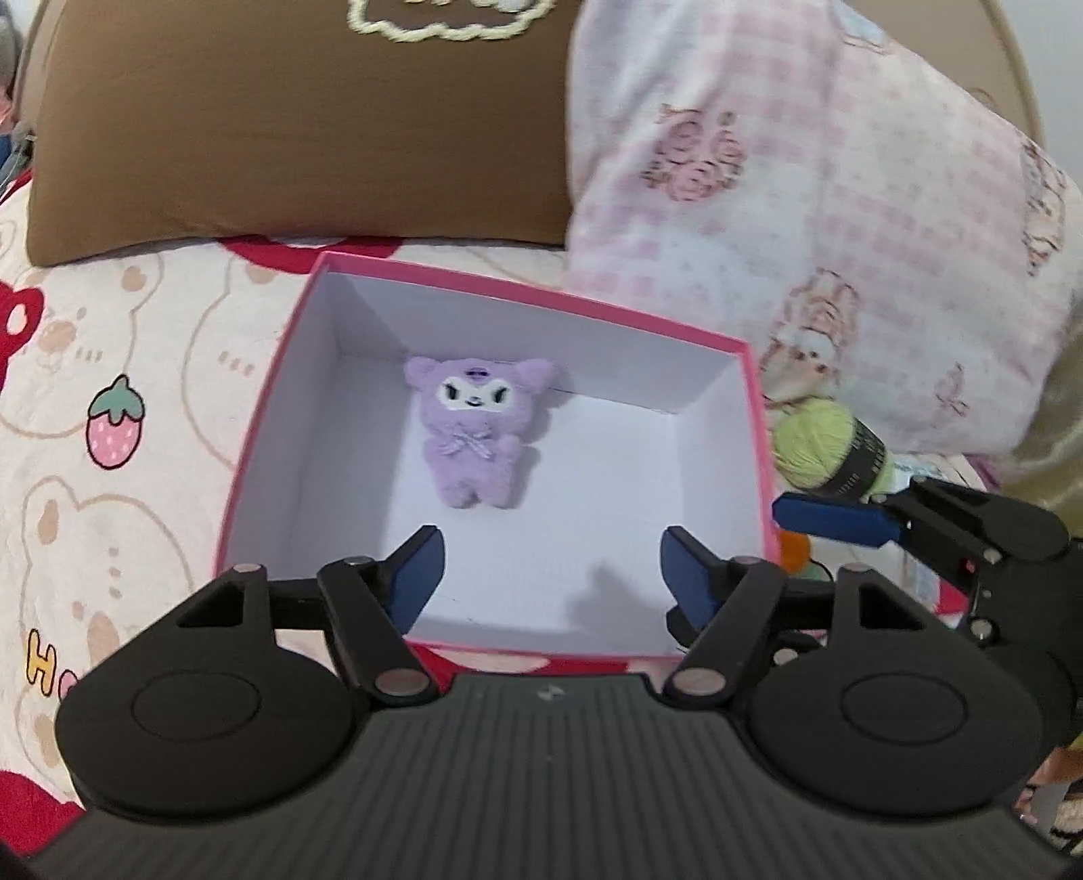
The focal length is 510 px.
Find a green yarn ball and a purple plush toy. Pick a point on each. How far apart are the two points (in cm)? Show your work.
Green yarn ball: pixel (810, 441), depth ≈ 37.1 cm
Purple plush toy: pixel (475, 405), depth ≈ 33.1 cm
Difference across the image ≈ 26.2 cm
Depth difference = 37.1 − 33.1 = 4.0 cm
Distance = √(difference across the image² + depth difference²) = √(26.2² + 4.0²) = 26.5 cm
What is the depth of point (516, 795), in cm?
4.2
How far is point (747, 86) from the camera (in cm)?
26.8
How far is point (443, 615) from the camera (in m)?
0.299
